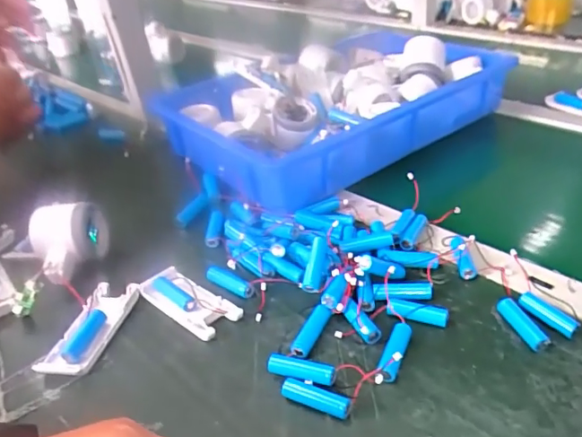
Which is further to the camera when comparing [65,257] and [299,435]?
[65,257]

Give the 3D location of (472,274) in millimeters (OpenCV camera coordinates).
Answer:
(161, 49, 425)

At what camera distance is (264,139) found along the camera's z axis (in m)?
0.65

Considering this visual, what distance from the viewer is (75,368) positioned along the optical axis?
400 millimetres

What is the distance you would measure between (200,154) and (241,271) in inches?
8.04

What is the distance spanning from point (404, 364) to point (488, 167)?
0.40 meters

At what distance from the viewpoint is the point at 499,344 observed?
0.37 meters

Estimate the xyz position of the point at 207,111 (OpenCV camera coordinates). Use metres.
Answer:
(-0.104, -0.135, 0.688)

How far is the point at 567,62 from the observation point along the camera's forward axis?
108.5 centimetres

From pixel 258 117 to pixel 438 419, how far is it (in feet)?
1.40

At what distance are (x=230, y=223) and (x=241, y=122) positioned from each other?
15.4 cm

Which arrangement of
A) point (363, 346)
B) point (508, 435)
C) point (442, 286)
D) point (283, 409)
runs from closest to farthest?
1. point (508, 435)
2. point (283, 409)
3. point (363, 346)
4. point (442, 286)

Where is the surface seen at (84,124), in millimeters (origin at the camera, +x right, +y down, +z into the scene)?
(-315, -141, 844)

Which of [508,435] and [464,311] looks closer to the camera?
[508,435]

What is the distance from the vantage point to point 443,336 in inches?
15.00

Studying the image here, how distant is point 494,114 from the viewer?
692 millimetres

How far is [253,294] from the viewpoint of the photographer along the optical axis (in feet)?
1.48

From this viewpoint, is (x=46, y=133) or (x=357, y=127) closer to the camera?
(x=357, y=127)

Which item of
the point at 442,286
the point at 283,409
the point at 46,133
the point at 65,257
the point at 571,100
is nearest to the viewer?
the point at 283,409

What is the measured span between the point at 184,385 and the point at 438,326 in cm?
20.4

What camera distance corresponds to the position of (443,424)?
12.42 inches

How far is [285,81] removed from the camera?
0.71 m

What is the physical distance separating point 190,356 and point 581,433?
0.959 ft
